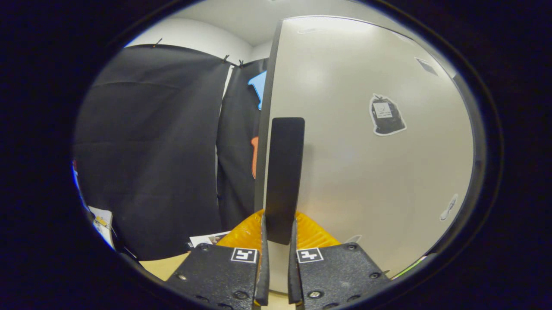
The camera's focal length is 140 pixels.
| closest to lens, the spot at (376, 138) or the spot at (236, 234) | The spot at (236, 234) |
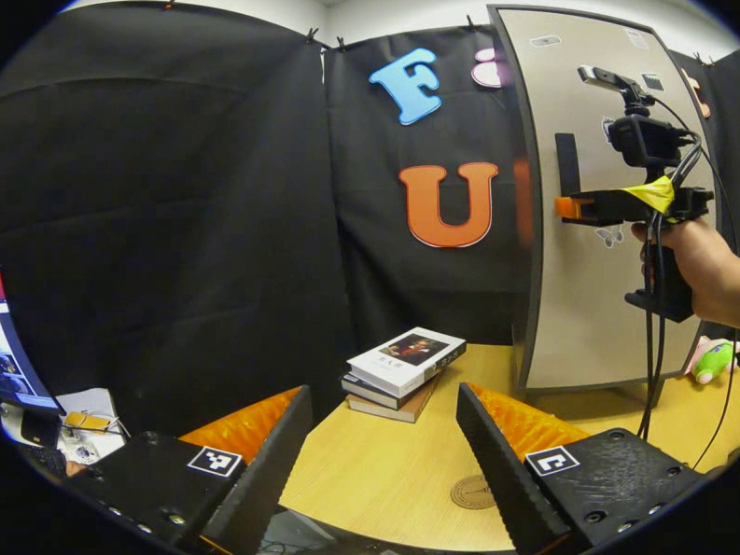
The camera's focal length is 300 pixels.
| closest to lens, the spot at (336, 151) or the round wooden table at (375, 480) | The round wooden table at (375, 480) |
